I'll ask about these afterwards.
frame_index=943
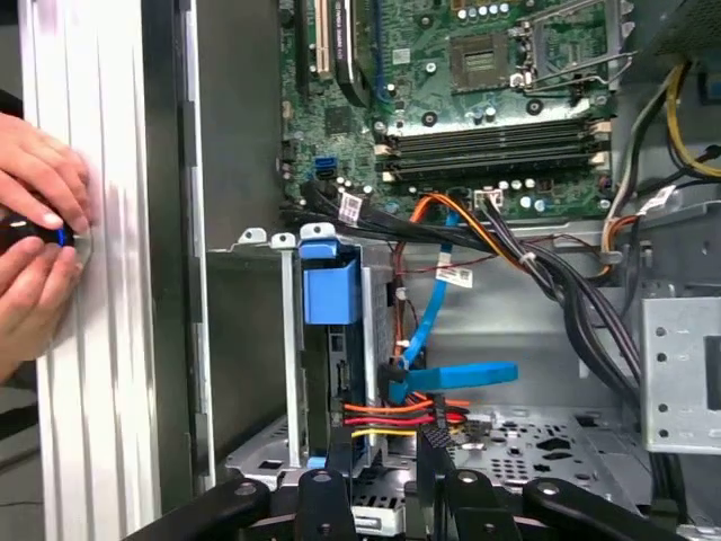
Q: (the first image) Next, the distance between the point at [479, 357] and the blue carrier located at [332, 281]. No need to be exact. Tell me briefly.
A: Estimated: 185 millimetres.
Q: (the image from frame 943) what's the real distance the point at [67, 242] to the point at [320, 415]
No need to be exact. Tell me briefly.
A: The distance is about 333 millimetres.
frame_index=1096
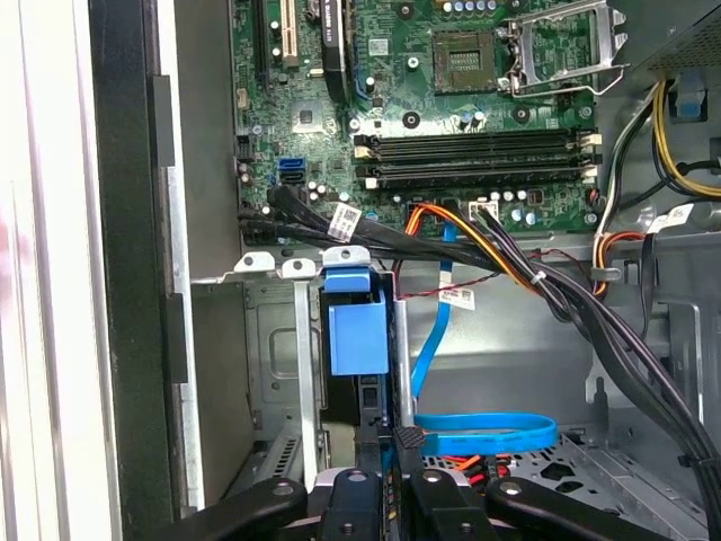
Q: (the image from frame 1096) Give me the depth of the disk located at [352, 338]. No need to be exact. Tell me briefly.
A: That's 167 millimetres.
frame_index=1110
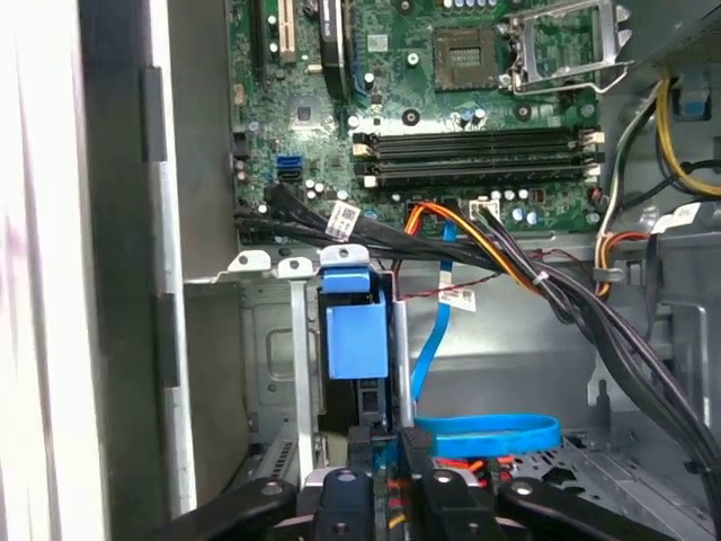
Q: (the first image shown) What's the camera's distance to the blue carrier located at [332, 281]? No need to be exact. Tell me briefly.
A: About 213 millimetres from the camera.
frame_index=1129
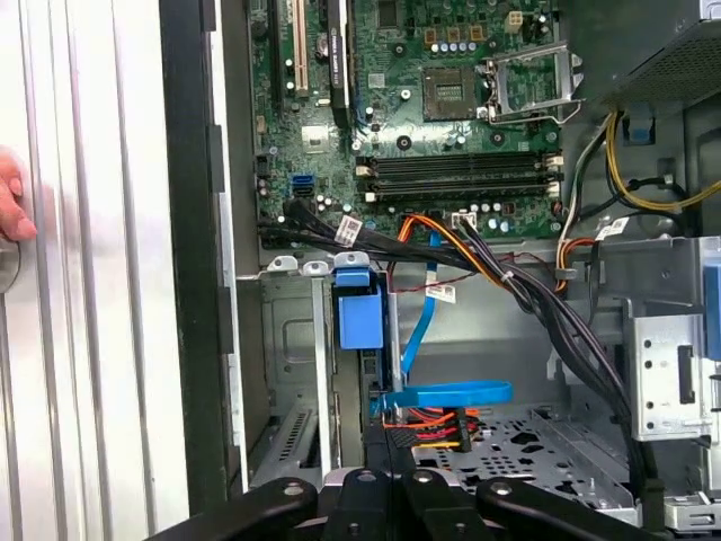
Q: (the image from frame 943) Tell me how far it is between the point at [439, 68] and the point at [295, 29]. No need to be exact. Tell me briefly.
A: roughly 124 millimetres
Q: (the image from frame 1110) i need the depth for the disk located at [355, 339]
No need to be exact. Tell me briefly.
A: It's about 161 millimetres away.
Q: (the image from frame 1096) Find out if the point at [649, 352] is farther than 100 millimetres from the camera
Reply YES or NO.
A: YES
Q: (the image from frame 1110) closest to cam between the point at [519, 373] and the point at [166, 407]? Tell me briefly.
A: It looks like the point at [166, 407] is nearer.
